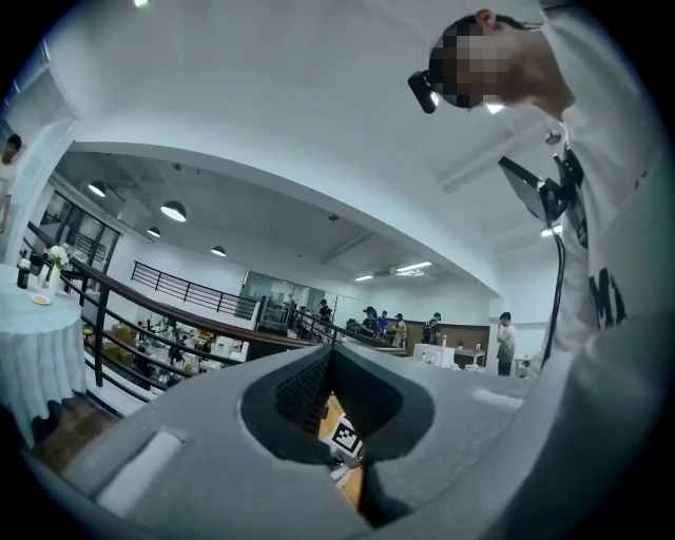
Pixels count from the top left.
Operator: Checking: how far is the spot at [380, 267] from my camera right now?
Robot: 5.70 m
Operator: Give me the range from the camera to the spot at [473, 324].
Robot: 3.31 m
Operator: Tell me the distance from the camera to the spot at [222, 309].
Robot: 4.98 m
Operator: Determine whether the spot at [333, 154] is positioned at a distance of less than 3.5 m from the camera. Return a boolean.
Robot: true
Operator: Distance from camera: which is greater, the spot at [272, 158] or the spot at [232, 343]?
Robot: the spot at [232, 343]
Operator: distance from the spot at [272, 158] to the spot at [222, 309]?
Robot: 5.79 m
